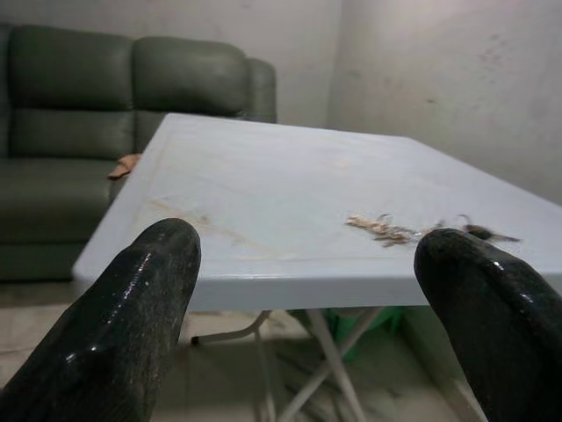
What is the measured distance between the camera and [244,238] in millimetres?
400

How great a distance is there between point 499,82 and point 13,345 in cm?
157.6

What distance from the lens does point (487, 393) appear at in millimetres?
72

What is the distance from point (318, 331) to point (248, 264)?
1.165ft

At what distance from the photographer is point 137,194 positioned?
0.47 m

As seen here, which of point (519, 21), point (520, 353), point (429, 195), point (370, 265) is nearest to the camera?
point (520, 353)

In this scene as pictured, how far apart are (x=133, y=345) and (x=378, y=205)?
509 mm

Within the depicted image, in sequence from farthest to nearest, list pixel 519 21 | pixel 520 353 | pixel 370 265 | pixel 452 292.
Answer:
pixel 519 21 → pixel 370 265 → pixel 452 292 → pixel 520 353

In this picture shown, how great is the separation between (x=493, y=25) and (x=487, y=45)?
0.164 feet

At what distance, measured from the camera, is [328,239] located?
42.3cm

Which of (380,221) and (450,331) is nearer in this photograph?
(450,331)

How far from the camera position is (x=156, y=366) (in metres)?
0.07

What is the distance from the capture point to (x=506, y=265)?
0.07 m

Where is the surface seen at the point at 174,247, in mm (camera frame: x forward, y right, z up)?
(84, -27, -10)

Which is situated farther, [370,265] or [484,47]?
[484,47]

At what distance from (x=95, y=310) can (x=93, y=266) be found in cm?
29.3

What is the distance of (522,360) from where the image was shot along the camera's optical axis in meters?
0.06

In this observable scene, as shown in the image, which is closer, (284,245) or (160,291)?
(160,291)

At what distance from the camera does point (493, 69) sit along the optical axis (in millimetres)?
962

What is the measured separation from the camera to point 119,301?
0.06 m

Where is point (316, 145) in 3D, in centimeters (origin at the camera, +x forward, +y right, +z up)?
(87.7, 7.2, 15.4)

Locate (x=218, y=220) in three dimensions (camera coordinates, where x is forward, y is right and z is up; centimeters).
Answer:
(43.2, -8.5, -1.5)

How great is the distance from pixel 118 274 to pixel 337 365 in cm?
70.1
